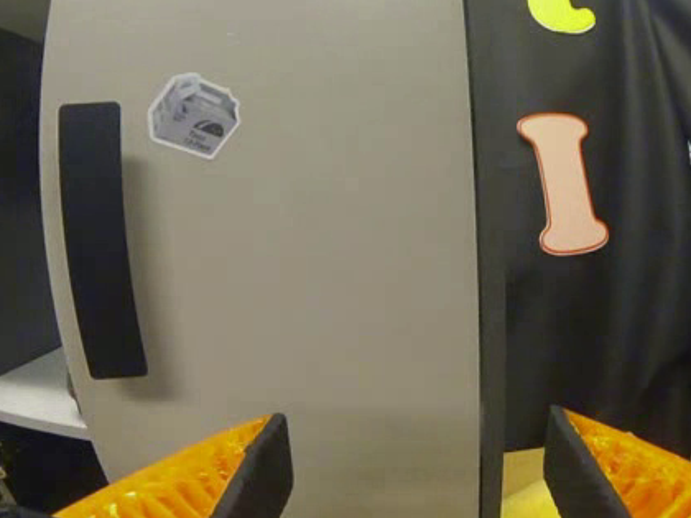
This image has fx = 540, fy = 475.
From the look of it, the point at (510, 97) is ninety-nine centimetres from the camera.
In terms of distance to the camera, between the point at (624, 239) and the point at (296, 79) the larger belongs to the point at (624, 239).
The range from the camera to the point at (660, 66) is ninety-five centimetres.
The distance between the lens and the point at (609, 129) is one hundred centimetres.
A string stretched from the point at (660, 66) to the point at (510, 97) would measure thirty-eight centimetres.
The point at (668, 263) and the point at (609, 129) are thirty-six centimetres apart.
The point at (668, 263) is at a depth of ninety-seven centimetres.
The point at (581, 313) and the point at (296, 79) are ninety-four centimetres apart.
